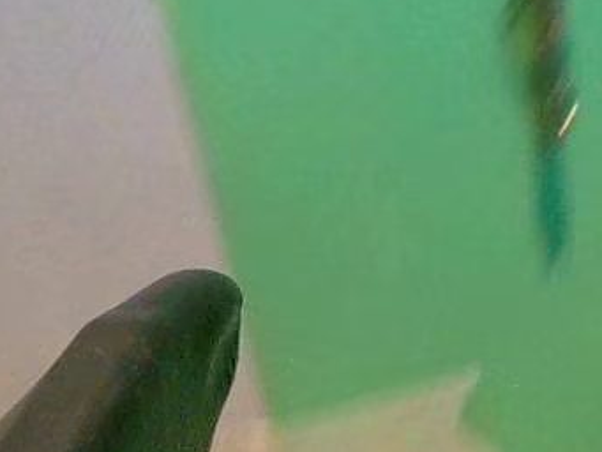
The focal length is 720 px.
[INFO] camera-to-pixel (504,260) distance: 0.212 m
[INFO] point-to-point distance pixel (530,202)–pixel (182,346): 0.151 m
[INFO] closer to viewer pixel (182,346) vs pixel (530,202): Pixel (182,346)
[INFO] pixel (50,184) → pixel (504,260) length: 0.129 m
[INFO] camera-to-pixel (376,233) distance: 0.206 m
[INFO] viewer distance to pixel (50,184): 0.198 m
